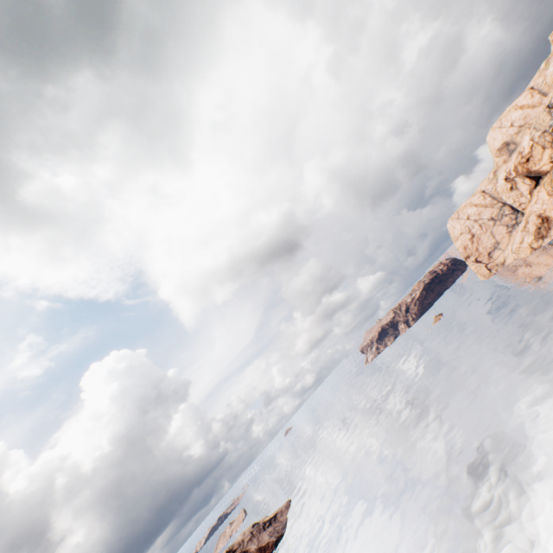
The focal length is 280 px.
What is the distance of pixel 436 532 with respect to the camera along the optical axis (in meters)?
40.4

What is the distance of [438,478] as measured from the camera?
4894 centimetres

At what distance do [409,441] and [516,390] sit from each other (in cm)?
2876

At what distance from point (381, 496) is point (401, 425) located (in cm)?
2312

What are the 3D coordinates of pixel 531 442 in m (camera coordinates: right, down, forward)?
(35.49, 23.12, 38.44)

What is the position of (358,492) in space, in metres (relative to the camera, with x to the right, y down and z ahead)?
(20.54, 54.45, 69.56)

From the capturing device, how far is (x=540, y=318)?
198 ft

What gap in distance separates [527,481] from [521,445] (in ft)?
20.2

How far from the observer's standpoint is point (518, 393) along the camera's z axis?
48125 mm

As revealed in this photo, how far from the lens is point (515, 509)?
33406 mm

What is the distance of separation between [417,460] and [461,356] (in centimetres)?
3531

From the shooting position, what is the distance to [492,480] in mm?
39094

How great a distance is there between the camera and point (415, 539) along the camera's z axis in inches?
1686

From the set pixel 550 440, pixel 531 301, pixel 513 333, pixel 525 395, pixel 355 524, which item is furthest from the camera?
pixel 531 301

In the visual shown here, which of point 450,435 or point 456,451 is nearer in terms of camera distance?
point 456,451

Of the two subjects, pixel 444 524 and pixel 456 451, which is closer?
pixel 444 524

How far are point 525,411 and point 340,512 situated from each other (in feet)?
168

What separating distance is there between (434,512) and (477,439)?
14.2 meters

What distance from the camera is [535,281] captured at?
7638 cm

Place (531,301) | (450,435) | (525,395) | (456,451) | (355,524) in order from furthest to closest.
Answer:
1. (531,301)
2. (355,524)
3. (450,435)
4. (456,451)
5. (525,395)

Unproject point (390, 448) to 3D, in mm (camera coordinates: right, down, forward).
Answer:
(30050, 45589, 73125)

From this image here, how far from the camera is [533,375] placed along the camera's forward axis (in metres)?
48.4

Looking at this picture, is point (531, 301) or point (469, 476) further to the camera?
point (531, 301)
